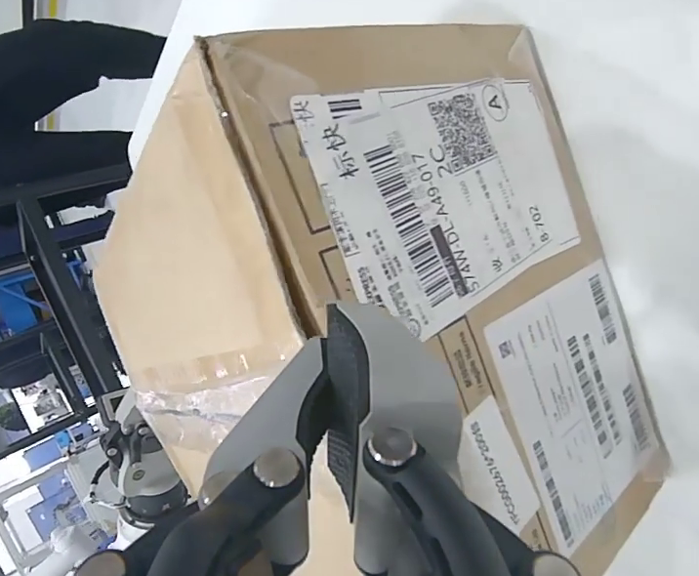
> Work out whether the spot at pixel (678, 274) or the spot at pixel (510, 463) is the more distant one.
the spot at pixel (678, 274)
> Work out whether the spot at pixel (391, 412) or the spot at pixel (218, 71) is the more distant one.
the spot at pixel (218, 71)
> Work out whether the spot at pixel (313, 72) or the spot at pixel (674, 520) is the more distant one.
the spot at pixel (674, 520)
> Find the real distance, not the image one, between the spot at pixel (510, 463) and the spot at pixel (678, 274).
11.6 cm
